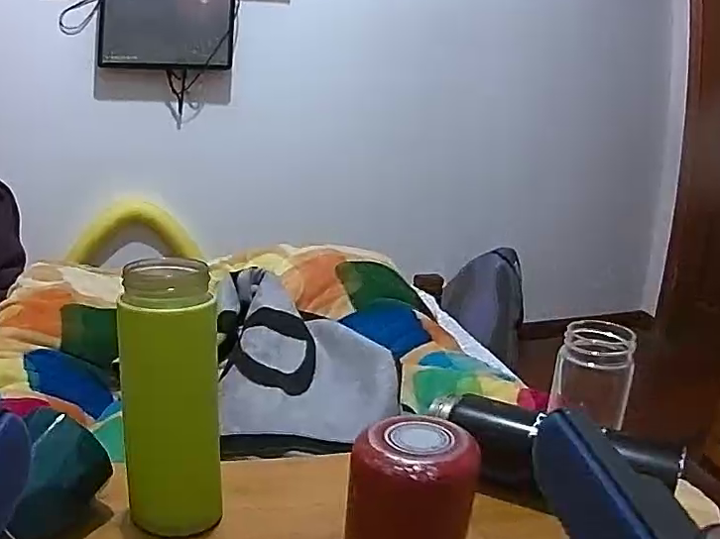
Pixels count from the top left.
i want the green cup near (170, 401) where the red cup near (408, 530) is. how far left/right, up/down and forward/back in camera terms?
Right: 124 millimeters / down: 31 millimeters / back: 110 millimeters
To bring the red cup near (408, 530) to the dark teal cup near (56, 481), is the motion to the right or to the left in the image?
Left
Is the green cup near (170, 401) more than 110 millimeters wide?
No
